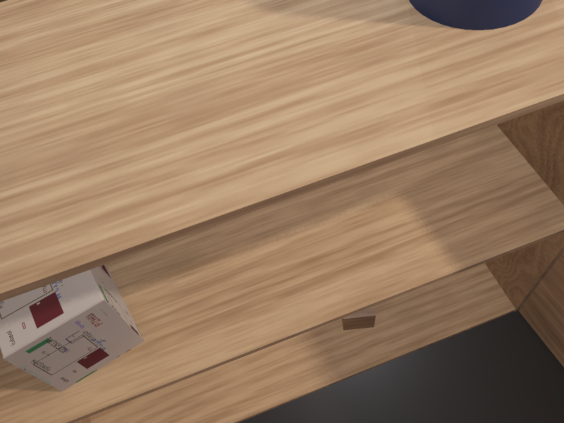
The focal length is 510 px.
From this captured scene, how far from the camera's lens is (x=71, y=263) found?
0.209 meters

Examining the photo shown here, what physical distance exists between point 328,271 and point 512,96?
18.7 cm

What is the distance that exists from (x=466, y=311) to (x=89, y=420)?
1.274 feet

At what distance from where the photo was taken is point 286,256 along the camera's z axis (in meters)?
0.389

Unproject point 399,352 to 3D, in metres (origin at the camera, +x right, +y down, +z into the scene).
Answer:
(0.116, 0.139, 0.506)

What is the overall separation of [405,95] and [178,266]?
227 mm

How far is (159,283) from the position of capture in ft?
1.270

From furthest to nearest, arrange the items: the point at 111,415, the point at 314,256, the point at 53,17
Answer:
the point at 111,415 > the point at 314,256 > the point at 53,17

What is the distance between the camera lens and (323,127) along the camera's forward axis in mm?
236

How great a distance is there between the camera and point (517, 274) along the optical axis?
1.609 feet

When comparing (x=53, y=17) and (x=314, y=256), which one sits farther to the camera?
(x=314, y=256)

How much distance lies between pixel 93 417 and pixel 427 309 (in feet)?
1.147

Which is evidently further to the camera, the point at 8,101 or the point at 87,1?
the point at 87,1

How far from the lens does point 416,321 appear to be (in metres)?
0.521

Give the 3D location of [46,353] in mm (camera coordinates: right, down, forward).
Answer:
(-141, 85, 307)

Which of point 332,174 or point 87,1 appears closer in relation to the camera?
point 332,174

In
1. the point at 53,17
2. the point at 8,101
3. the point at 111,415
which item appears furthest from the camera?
the point at 111,415

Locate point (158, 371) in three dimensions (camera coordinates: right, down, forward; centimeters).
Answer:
(-8.5, 10.9, 35.0)

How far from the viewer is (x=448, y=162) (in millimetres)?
422

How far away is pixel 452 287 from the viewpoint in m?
0.537

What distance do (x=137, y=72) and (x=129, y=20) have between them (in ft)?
0.150

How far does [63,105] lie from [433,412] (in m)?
0.411

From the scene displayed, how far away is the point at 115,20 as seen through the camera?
296 millimetres
